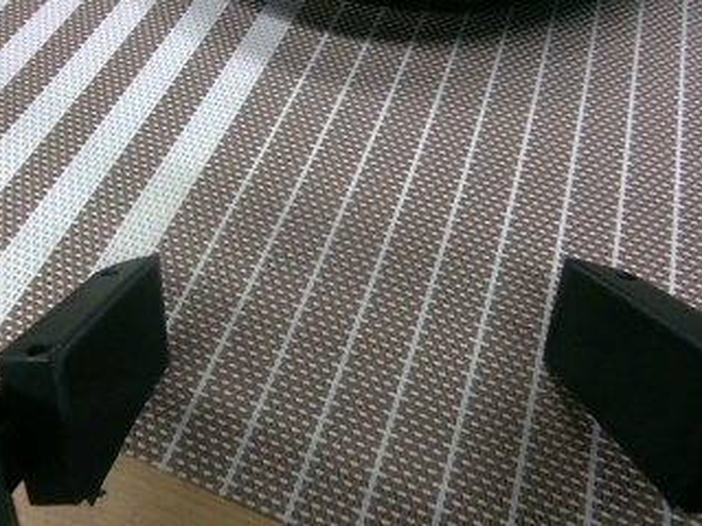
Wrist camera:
Of the two, point (551, 349) and point (253, 139), which one is farther back?
A. point (551, 349) B. point (253, 139)
B.
Point (253, 248) closer than 9.5 inches to the lens?
A. No B. Yes
B.
In this picture, how far from the camera is point (393, 169)?
A. 4.9 inches B. 8.4 inches
A.
Looking at this photo, what's the depth of point (637, 448)?
A. 2.9 inches B. 7.6 inches C. 4.7 inches
A.
